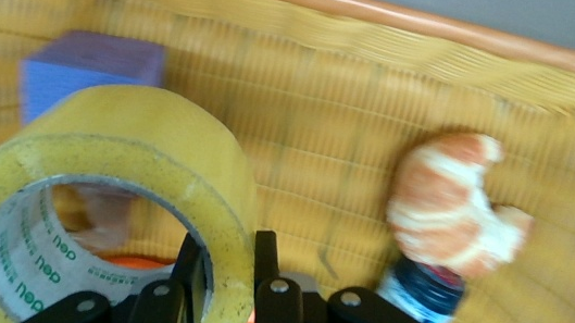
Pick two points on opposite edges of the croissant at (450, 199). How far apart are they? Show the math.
Actual span: about 9.0 cm
Edges: (425, 142), (484, 273)
Apparent span = sqrt((484 - 425)^2 + (273 - 142)^2) = 144 px
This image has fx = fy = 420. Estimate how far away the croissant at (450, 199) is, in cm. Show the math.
Distance = focal length * actual span / apparent span = 420 * 9.0 / 144 = 26.2 cm
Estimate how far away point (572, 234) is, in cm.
26.4
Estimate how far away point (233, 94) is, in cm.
27.8
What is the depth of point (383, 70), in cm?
26.8
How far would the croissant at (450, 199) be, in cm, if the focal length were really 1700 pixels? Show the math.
Distance = focal length * actual span / apparent span = 1700 * 9.0 / 144 = 106.2 cm
